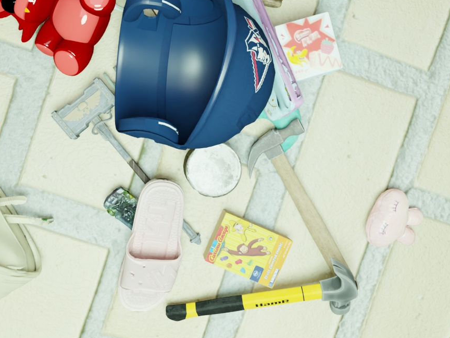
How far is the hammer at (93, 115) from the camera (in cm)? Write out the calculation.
Edge pixels: (77, 98), (200, 244)
True size across the view: about 31.8 cm
Apparent size = sqrt((200 - 77)^2 + (244 - 98)^2) = 191 px
Focal length: about 480 px
Depth = focal length * true size / apparent size = 480 * 31.8 / 191 = 79.9 cm
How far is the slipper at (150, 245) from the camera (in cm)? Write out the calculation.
Edge pixels: (169, 180), (137, 311)
True size across the view: about 21.9 cm
Apparent size = sqrt((169 - 137)^2 + (311 - 180)^2) = 135 px
Depth = focal length * true size / apparent size = 480 * 21.9 / 135 = 77.9 cm
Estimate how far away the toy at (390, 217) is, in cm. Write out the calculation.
Edge pixels: (390, 188), (390, 244)
True size across the view: about 9.9 cm
Apparent size = 244 - 188 = 56 px
Depth = focal length * true size / apparent size = 480 * 9.9 / 56 = 84.9 cm
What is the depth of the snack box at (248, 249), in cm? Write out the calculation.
Edge pixels: (212, 234), (282, 265)
True size across the view: about 13.2 cm
Apparent size = sqrt((282 - 212)^2 + (265 - 234)^2) = 77 px
Depth = focal length * true size / apparent size = 480 * 13.2 / 77 = 82.3 cm
